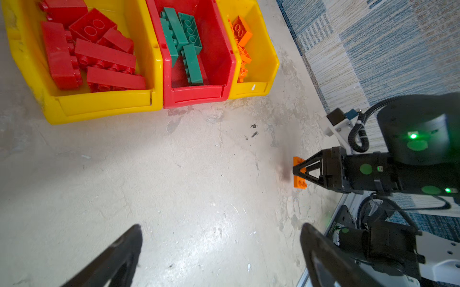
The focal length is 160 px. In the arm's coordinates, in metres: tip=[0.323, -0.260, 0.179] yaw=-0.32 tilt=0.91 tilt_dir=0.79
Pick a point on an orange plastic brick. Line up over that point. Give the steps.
Orange plastic brick: at (241, 31)
Going straight down, the gripper lands at: (161, 210)
Gap right in the image: about 0.124 m
Gap up in the image: about 0.338 m
Image right, in the arm's axes = (cos(yaw), sin(yaw)) = (cos(-0.32), sin(-0.32)) = (0.949, -0.315)
Image up, in the arm's axes = (-sin(yaw), cos(yaw)) = (0.315, 0.949)
Move = gap right * image right + gap up * image up = 0.124 * (0.949, -0.315) + 0.338 * (0.315, 0.949) = (0.224, 0.282) m
Goal = tip + move = (0.323, -0.260) + (0.224, 0.282) = (0.547, 0.022) m
Distance to move = sqrt(0.224^2 + 0.282^2) = 0.360 m
Already lined up (within 0.02 m)? 0.360 >= 0.02, so no
